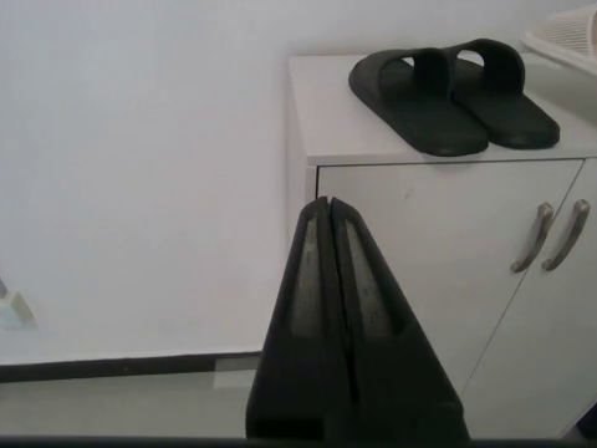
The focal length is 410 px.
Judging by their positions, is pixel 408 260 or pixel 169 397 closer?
pixel 408 260

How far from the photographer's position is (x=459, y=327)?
48.4 cm

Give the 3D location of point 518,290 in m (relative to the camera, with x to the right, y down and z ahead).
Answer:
(0.246, 0.075, 0.449)

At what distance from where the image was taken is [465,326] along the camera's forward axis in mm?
483

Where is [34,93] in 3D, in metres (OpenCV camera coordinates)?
(-0.344, -0.169, 0.518)

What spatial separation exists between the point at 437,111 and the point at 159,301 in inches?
24.62

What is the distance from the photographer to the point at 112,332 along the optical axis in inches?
32.08

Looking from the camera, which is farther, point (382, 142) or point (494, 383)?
point (494, 383)

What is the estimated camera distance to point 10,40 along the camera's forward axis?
479 mm

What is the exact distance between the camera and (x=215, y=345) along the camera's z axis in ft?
2.86

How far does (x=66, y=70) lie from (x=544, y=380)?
787 mm

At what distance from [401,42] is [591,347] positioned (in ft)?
1.59

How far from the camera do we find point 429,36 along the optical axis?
21.11 inches

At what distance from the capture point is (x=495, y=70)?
0.40 meters

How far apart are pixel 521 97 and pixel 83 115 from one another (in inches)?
20.86

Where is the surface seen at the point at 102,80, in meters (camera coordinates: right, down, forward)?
(-0.254, -0.186, 0.518)

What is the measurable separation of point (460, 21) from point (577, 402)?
619 mm

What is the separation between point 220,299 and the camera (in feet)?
2.58

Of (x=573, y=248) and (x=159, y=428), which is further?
(x=159, y=428)

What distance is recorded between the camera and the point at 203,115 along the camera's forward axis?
56.1 cm

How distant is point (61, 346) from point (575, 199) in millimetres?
921

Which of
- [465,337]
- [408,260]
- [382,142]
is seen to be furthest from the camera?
[465,337]

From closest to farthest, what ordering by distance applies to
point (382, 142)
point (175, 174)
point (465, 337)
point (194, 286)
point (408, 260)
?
point (382, 142)
point (408, 260)
point (465, 337)
point (175, 174)
point (194, 286)
